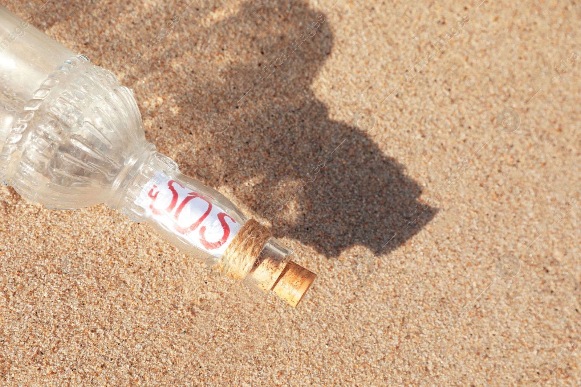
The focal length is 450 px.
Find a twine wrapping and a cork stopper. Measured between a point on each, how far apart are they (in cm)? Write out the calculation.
Twine wrapping: pixel (243, 250), depth ~ 24.7 cm
Cork stopper: pixel (293, 283), depth ~ 26.7 cm
Gap in the image plane ~ 3.5 cm
Depth gap = 26.7 - 24.7 = 2.0 cm
Total distance = sqrt(gap in the image plane**2 + depth gap**2) = sqrt(3.5**2 + 2.0**2) = 4.0 cm
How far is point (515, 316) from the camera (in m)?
0.35
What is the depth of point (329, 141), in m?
0.35
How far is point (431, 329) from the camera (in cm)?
34.5
